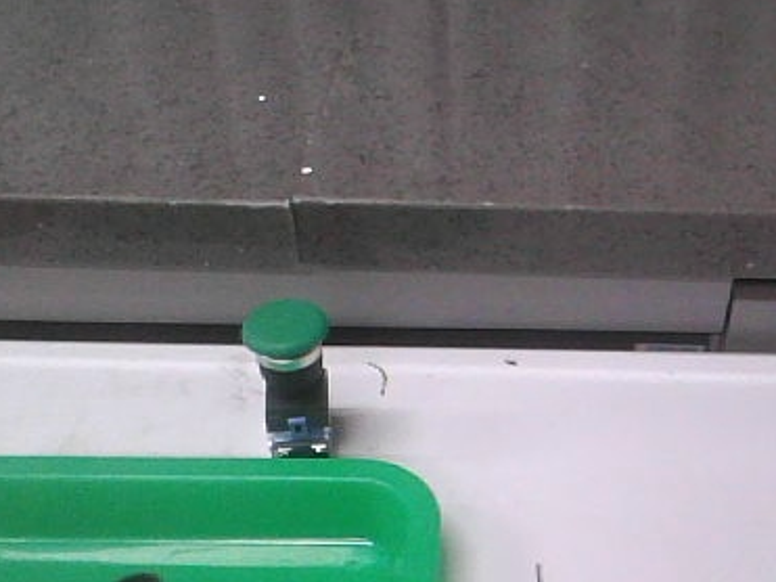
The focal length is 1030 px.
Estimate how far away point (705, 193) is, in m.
0.516
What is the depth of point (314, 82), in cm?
59.5
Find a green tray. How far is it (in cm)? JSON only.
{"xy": [304, 560], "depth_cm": 45.1}
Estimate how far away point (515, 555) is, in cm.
45.6
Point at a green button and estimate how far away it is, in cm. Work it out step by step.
Pixel: (285, 329)
Endpoints: (243, 329), (327, 329)
Size in the image = 327 - 243 = 84 px
Real size ≈ 3.6 cm
Depth = focal length × real size / size in the image = 1030 × 3.6 / 84 = 44.1 cm
